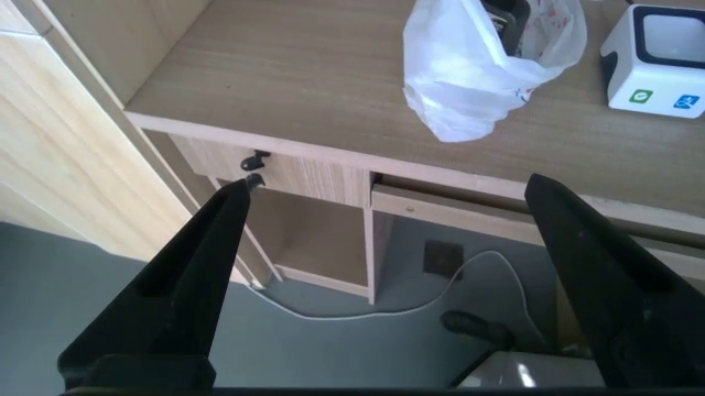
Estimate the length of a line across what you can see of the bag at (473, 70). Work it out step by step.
Real size ~ 15.0 cm
Endpoints: (404, 70), (562, 70)
Size in pixels = 562 - 404 = 158 px
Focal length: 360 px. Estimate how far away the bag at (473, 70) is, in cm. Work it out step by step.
Depth = focal length * real size / size in pixels = 360 * 15.0 / 158 = 34.2 cm
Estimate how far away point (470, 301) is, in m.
1.00
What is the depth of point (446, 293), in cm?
101.7
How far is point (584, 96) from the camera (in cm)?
43.6
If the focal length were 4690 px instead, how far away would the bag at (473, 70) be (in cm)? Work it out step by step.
Depth = focal length * real size / size in pixels = 4690 * 15.0 / 158 = 445.3 cm
